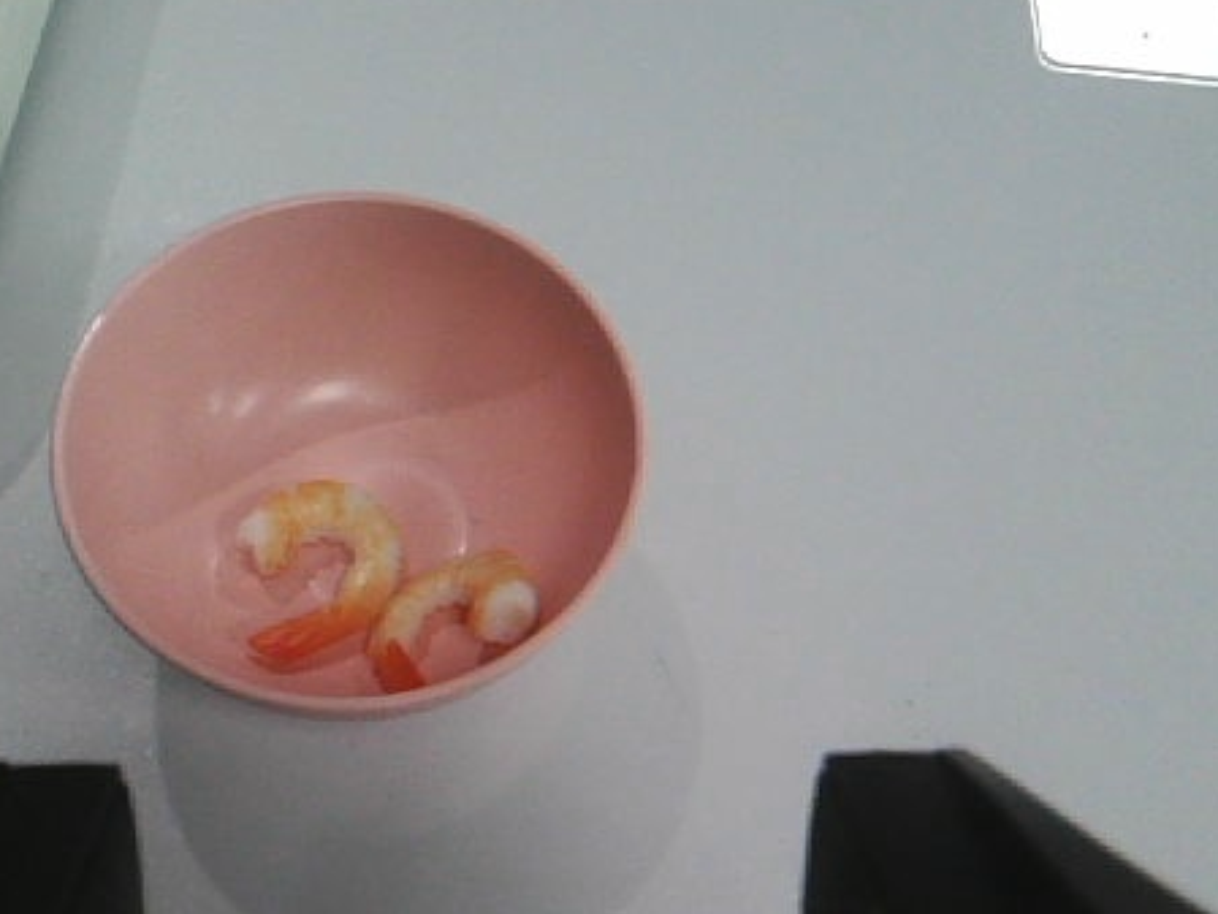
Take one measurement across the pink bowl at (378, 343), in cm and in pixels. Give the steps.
Physical size ≈ 13.2 cm
Edge pixels: (55, 455), (641, 455)
Size in the image = 641 - 55 = 586 px
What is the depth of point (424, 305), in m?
0.35
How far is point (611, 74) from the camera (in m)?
0.43
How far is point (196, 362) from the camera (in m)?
0.34
